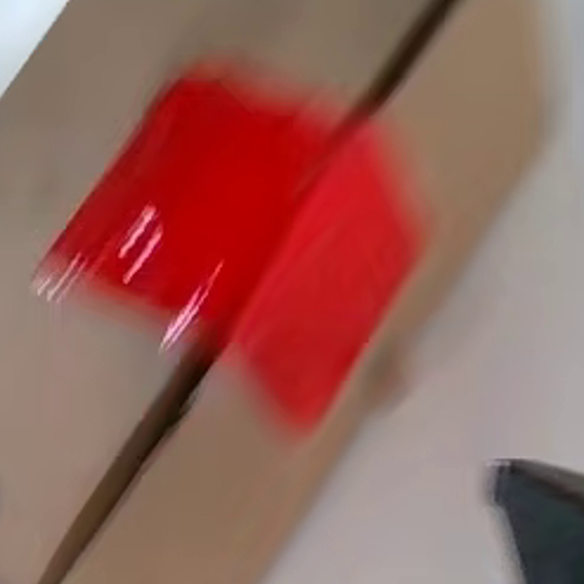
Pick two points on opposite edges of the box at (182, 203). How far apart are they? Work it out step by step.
Real size ≈ 9.9 cm
Edge pixels: (10, 90), (406, 349)
Size in the image = √((406 − 10)² + (349 − 90)²) = 473 px
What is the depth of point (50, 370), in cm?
16.3
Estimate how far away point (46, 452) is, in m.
0.158
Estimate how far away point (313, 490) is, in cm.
19.3
